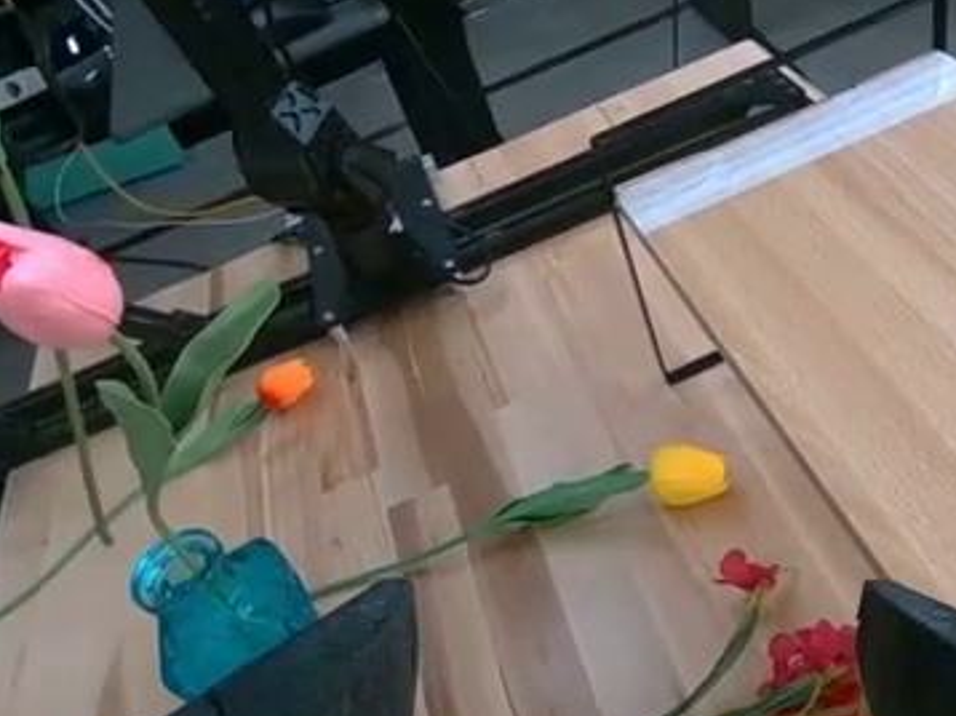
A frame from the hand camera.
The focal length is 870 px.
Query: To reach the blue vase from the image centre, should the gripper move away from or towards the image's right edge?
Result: away from
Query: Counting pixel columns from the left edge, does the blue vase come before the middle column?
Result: yes
